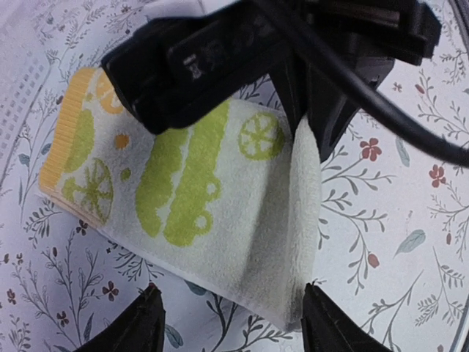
- Check the wrist cam and decide if the hand goes up or down to aim at the white perforated plastic basket at x=25, y=78.
- Up.
- Should you shift left or right to be lined up with the white perforated plastic basket at x=25, y=78?
- Left.
- What's the depth to the white perforated plastic basket at x=25, y=78?
- 0.189 meters.
